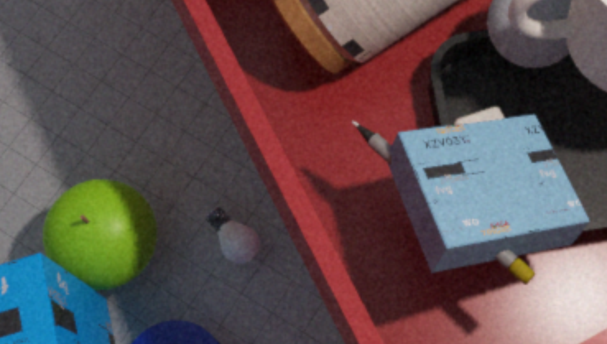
(1) Is the spot at pixel column 515, row 48 nearer the camera than the spot at pixel column 20, row 338, or is it the reverse?
Solution: The spot at pixel column 20, row 338 sits closer.
(2) Need depth of the bulb at column 234, row 237 from the camera.
Solution: It's roughly 59.8 cm from the lens.
(3) From this vantage point, how far off is the spot at pixel column 382, row 114?
Solution: About 63.5 cm.
(4) how far away is the spot at pixel column 377, row 300 from the camera in this shot
Solution: Somewhere near 60.0 cm.
